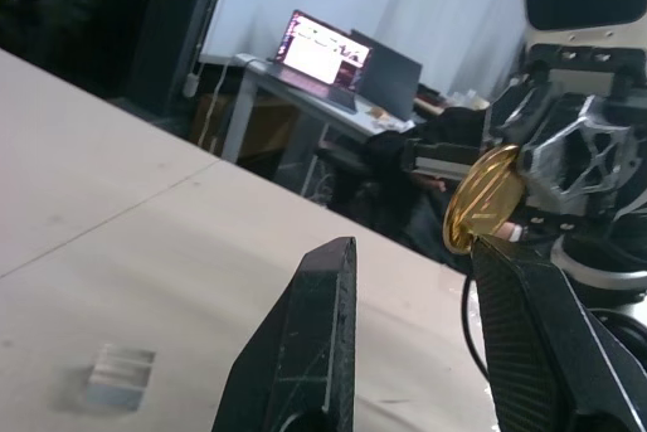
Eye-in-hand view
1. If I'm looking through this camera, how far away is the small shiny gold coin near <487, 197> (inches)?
Roughly 3.9 inches.
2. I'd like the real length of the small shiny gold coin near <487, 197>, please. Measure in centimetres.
Roughly 2.4 centimetres.
